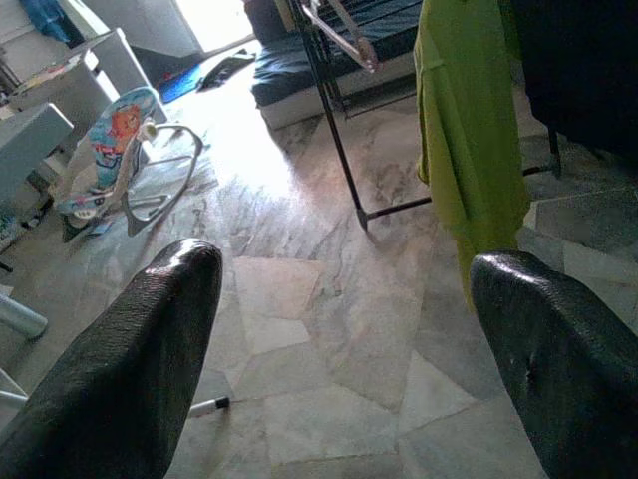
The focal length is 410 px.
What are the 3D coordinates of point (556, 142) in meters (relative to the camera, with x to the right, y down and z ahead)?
(0.623, -0.258, 1.075)

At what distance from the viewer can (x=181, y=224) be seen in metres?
1.55

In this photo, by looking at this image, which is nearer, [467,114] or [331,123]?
[467,114]

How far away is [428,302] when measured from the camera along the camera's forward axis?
3.175ft

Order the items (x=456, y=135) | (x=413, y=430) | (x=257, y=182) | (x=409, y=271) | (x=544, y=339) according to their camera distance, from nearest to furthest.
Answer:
(x=544, y=339) → (x=456, y=135) → (x=413, y=430) → (x=409, y=271) → (x=257, y=182)

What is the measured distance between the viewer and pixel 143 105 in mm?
1756

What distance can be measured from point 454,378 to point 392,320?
0.19 m

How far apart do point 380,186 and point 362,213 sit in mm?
192

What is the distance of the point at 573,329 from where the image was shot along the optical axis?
0.06 m

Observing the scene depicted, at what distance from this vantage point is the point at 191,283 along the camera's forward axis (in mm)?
80

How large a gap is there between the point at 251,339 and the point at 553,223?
0.82 metres

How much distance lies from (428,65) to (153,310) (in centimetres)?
41.0

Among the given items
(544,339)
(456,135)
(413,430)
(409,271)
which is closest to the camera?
(544,339)

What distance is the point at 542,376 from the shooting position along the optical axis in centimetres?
7.1

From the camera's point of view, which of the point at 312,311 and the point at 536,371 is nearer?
the point at 536,371

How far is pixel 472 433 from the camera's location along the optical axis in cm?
75.6

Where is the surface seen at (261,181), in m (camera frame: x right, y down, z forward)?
(-0.240, -0.225, 1.585)

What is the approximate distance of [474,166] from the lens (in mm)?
484

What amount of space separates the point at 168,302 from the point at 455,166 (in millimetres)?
444

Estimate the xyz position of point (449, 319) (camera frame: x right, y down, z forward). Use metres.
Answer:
(0.286, 0.184, 0.920)

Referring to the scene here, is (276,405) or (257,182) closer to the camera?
(276,405)

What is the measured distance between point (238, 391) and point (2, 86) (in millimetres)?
1945

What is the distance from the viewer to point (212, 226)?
148.1 centimetres
